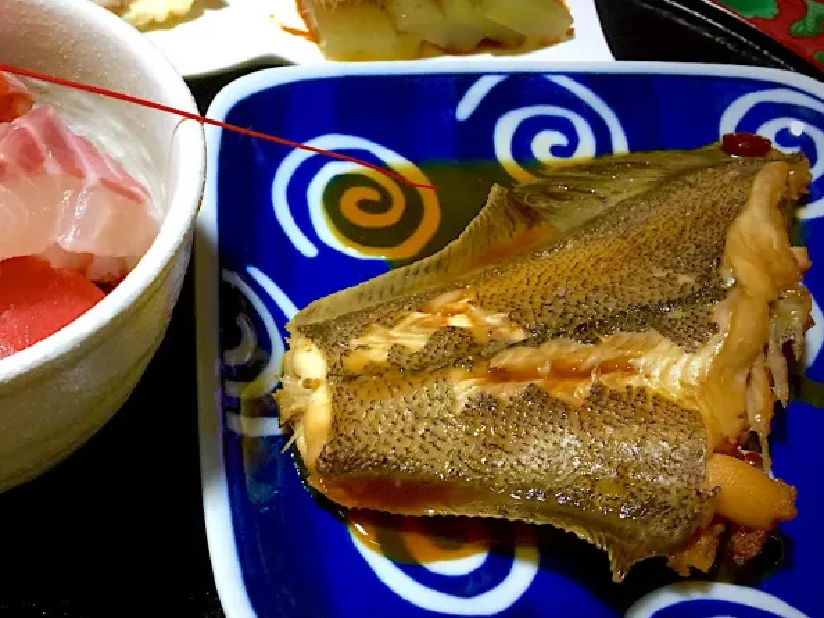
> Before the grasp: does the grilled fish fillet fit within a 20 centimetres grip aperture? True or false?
true
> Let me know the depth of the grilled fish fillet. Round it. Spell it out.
twenty-six centimetres
